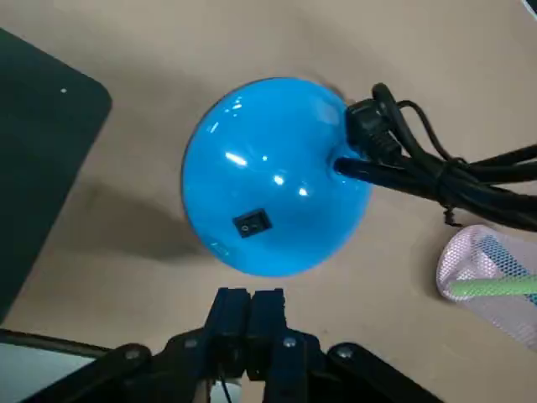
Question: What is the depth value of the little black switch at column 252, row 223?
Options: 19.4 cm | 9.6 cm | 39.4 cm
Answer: 19.4 cm

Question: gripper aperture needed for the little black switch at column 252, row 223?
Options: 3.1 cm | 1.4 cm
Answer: 1.4 cm

